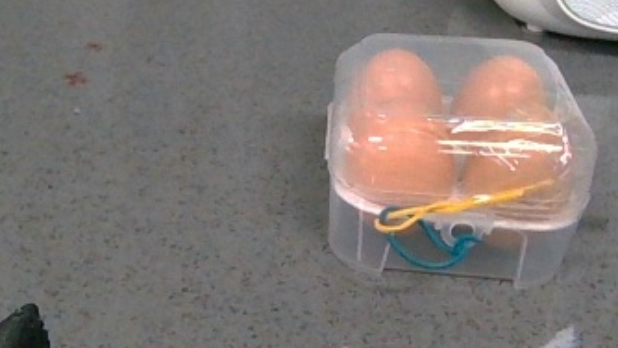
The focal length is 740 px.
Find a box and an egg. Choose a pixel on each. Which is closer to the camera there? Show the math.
Box: pixel (457, 143), depth ≈ 26.8 cm
Egg: pixel (502, 84), depth ≈ 30.6 cm
Compare the depths: 26.8 < 30.6
Closer: box
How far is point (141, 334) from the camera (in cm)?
25.3
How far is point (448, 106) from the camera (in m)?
0.311
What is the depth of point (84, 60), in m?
0.451
